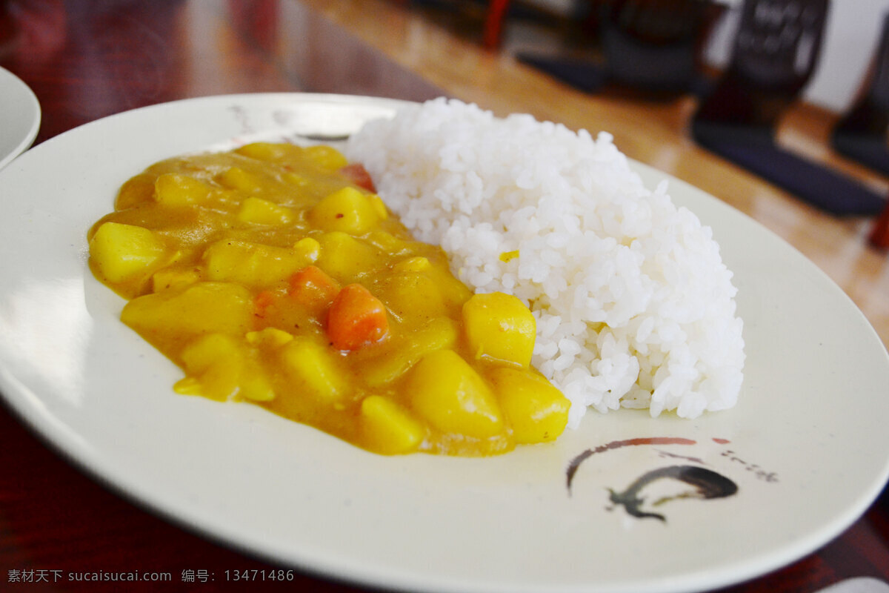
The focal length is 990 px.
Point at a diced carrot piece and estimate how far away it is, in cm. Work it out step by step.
Position in the image: (355, 318)
Edges: (346, 349), (365, 288)
Size in the image = √((365 − 346)² + (349 − 288)²) = 64 px
Actual size ≈ 1.7 cm
Distance = focal length × actual size ÷ size in the image = 990 × 1.7 ÷ 64 = 26.3 cm
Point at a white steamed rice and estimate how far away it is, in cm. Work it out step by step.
Position in the image: (570, 253)
Edges: (395, 117), (738, 387)
Size in the image = √((738 − 395)² + (387 − 117)²) = 437 px
Actual size ≈ 13.5 cm
Distance = focal length × actual size ÷ size in the image = 990 × 13.5 ÷ 437 = 30.6 cm
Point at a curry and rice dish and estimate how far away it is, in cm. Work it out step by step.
Position in the image: (427, 282)
Edges: (93, 255), (733, 308)
Size in the image = √((733 − 93)² + (308 − 255)²) = 642 px
Actual size ≈ 18.7 cm
Distance = focal length × actual size ÷ size in the image = 990 × 18.7 ÷ 642 = 28.8 cm
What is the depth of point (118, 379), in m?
0.22
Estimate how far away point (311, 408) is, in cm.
23.5
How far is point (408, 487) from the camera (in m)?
0.22
